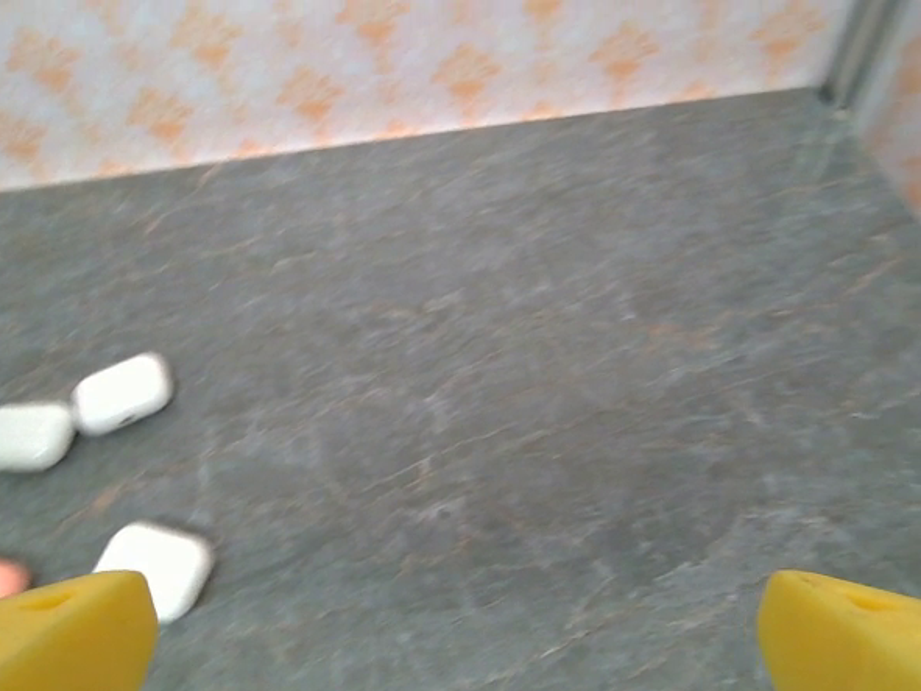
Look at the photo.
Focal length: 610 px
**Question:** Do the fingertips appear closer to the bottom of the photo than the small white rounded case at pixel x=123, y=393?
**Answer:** Yes.

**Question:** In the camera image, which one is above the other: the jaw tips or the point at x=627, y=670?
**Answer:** The jaw tips.

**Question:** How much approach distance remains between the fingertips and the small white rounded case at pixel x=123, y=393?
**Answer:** About 10.7 in.

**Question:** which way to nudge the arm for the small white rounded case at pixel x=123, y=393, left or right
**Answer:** Left.

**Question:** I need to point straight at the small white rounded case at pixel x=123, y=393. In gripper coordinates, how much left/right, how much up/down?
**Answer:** Left 8.3 in and down 4.4 in.

